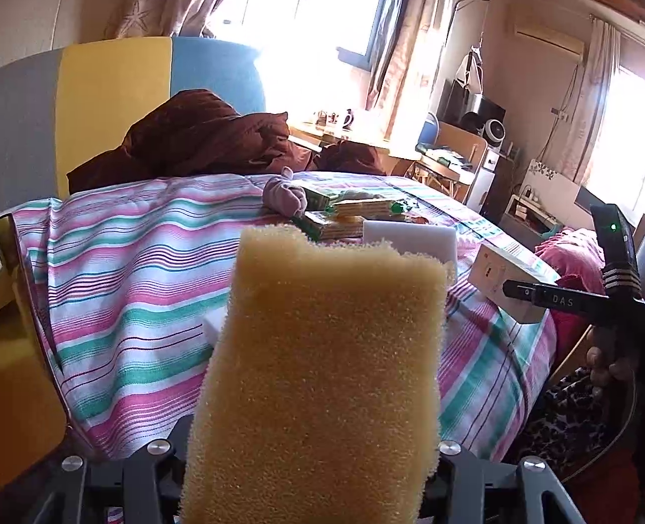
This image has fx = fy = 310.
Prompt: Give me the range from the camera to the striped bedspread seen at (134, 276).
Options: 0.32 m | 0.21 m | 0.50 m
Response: 0.21 m

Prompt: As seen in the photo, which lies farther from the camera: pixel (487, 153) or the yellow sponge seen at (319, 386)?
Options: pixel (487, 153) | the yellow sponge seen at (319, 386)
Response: pixel (487, 153)

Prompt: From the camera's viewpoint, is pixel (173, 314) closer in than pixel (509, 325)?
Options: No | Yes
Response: Yes

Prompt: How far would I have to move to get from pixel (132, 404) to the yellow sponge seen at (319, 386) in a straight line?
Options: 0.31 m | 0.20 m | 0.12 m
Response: 0.12 m

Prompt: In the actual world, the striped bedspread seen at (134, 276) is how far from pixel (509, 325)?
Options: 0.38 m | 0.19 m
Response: 0.38 m

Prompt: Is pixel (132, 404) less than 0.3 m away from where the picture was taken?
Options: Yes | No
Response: Yes

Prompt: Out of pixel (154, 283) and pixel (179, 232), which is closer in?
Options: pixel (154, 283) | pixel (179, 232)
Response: pixel (154, 283)

